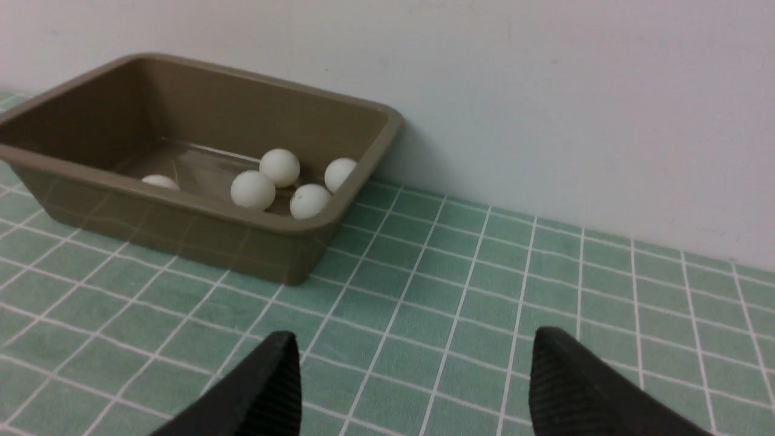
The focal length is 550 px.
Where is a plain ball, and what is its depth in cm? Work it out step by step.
Position in the image: (278, 167)
Edges: (266, 153), (296, 180)
Apparent size = sqrt((296 - 266)**2 + (180 - 153)**2) = 40 px
Physical size ~ 4.0 cm
Distance from the camera = focal length * physical size / apparent size = 550 * 4.0 / 40 = 55.0 cm
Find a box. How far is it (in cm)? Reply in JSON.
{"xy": [181, 118], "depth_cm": 60.1}
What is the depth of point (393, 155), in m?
0.586
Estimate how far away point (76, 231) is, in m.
0.482
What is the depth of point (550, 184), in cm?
55.6
